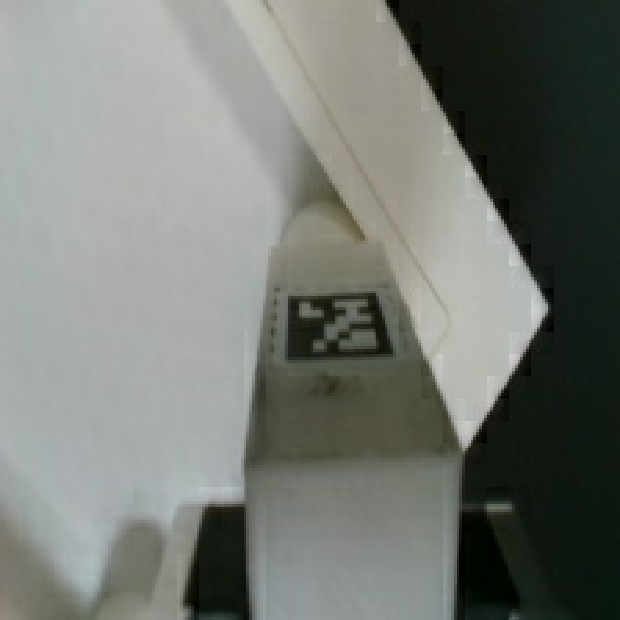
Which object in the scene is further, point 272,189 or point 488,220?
point 272,189

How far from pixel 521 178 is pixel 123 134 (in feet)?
0.42

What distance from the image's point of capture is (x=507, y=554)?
7.4 cm

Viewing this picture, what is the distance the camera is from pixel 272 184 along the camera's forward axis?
0.14m

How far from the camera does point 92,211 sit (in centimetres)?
14.2

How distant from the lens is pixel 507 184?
0.475 ft

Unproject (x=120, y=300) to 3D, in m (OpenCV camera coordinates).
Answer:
(-0.065, -0.001, 0.147)

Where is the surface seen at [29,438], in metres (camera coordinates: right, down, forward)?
(-0.101, 0.027, 0.156)

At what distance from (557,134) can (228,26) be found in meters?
0.11

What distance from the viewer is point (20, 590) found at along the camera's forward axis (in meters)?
0.17

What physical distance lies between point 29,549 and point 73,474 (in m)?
0.03

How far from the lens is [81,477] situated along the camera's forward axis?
0.519 ft

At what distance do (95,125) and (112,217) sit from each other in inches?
0.65

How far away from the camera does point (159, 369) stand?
0.15 m

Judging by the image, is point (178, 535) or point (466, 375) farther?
point (466, 375)

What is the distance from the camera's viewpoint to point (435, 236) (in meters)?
0.12

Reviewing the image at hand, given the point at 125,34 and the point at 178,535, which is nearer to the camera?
the point at 178,535

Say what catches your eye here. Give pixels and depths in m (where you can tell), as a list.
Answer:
- leg (347,444)
- panel (427,184): 0.116 m
